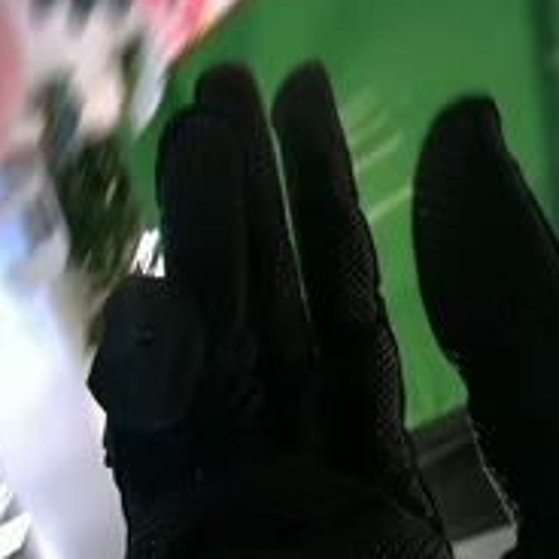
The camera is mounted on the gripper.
[request] Depth to the spot at (34, 502), please. Answer in m. Number only.
[reply] 2.85
[request] Estimate how far from the lens the spot at (74, 478) is. Answer in m. Number only.
[reply] 2.78
[request] Tell me the distance between the camera and the spot at (68, 423). Answer in m. Number only.
[reply] 2.70
